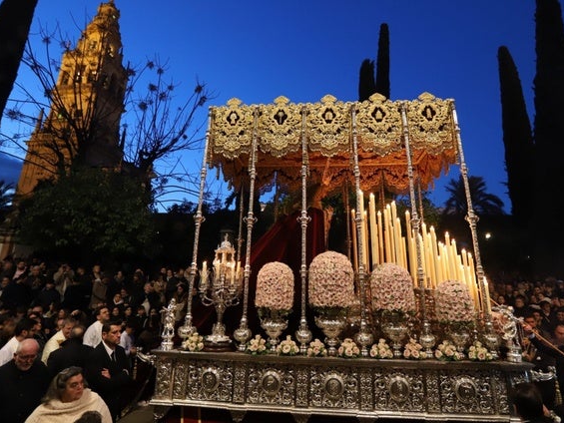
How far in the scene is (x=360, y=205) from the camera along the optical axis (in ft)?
15.2

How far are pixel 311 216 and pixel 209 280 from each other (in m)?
2.09

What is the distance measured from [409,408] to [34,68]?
801 inches

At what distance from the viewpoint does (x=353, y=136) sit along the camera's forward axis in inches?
196

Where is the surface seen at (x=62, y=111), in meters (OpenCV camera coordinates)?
(-10.42, -4.79, 17.47)

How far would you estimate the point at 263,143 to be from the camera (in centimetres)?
538

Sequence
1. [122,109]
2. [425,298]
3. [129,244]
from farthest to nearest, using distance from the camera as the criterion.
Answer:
[122,109] → [129,244] → [425,298]

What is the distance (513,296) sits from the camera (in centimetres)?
1006

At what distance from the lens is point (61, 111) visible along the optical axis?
17.4 metres

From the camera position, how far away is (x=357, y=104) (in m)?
5.25

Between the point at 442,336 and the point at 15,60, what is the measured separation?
2398 cm

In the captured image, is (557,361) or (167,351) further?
(557,361)

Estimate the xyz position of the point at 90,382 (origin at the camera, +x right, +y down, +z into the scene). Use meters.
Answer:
(-2.25, 2.03, 4.31)

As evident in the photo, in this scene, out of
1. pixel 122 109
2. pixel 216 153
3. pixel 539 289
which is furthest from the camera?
pixel 122 109

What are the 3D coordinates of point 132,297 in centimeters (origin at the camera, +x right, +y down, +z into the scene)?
(-398, 232, 968)

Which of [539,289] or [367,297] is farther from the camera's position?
[539,289]

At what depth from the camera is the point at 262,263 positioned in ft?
18.5

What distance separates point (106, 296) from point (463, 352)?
957cm

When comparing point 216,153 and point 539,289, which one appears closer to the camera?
point 216,153

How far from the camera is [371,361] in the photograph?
386cm

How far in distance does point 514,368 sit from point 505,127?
26.6 meters

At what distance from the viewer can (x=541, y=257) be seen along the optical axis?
63.5 feet

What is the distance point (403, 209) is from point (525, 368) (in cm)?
1141
